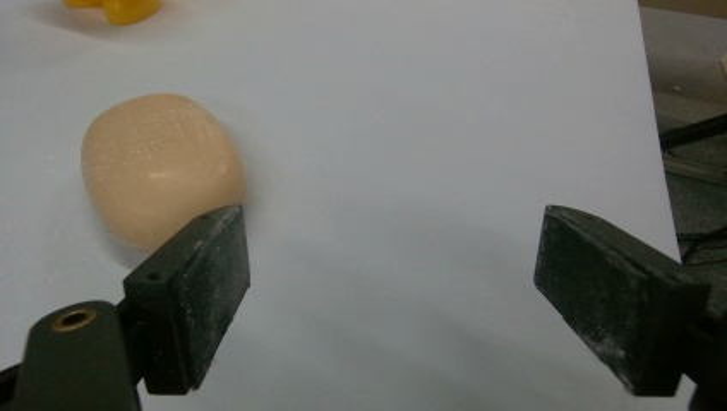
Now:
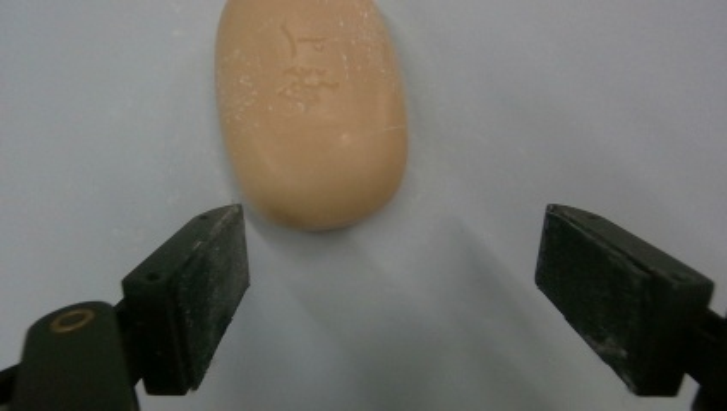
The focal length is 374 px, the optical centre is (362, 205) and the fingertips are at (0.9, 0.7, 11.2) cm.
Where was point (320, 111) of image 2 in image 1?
[164, 155]
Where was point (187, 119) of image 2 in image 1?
[64, 220]
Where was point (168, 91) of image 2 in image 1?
[46, 208]
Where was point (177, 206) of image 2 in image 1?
[58, 281]
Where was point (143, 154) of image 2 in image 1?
[21, 255]
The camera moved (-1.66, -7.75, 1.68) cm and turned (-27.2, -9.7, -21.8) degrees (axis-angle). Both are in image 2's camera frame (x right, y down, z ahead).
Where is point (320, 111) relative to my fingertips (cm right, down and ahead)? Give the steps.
Match in image 1: (164, 155)
Lens distortion: small
With the camera's turn undone = (164, 155) rotated by (27.2, 9.7, 21.8) degrees = (275, -116)
Shift in y = -116 − 111 = -227 px
Pixels from centre = -116 − 205 = -321 px
Depth = (focal length × move down − pixels from centre × move ahead) / shift = (374 × (-7.75) − (-321) × 1.68) / (-227) = (-2898.5 − (-539.28)) / (-227) = -2359.22 / (-227) = 10.4 cm
Right of the camera = (x − centre x) × depth / focal length = (320 − 362) × 10.4 / 374 = -1.2 cm
Down from the camera = (y − centre y) × depth / focal length = (111 − 205) × 10.4 / 374 = -2.6 cm
Offset = (right, down, depth) − fingertips = (-1.2, -2.6, 10.4) − (0.9, 0.7, 11.2) = (-2.1, -3.3, -0.8) cm
Is that point where the fingertips would close? no
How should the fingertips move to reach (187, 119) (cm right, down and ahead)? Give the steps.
Match in image 1: (64, 220)
Lens distortion: small
With the camera's turn undone = (64, 220) rotated by (27.2, 9.7, 21.8) degrees = (167, -67)
Shift in y = -67 − 119 = -186 px
Pixels from centre = -67 − 205 = -272 px
Depth = (focal length × move down − pixels from centre × move ahead) / shift = (374 × (-7.75) − (-272) × 1.68) / (-186) = (-2898.5 − (-456.96)) / (-186) = -2441.54 / (-186) = 13.1 cm
Right of the camera = (x − centre x) × depth / focal length = (187 − 362) × 13.1 / 374 = -6.1 cm
Down from the camera = (y − centre y) × depth / focal length = (119 − 205) × 13.1 / 374 = -3.0 cm
Offset = (right, down, depth) − fingertips = (-6.1, -3.0, 13.1) − (0.9, 0.7, 11.2) = (-7.0, -3.7, 1.9) cm
Is that point where the fingertips would close? no
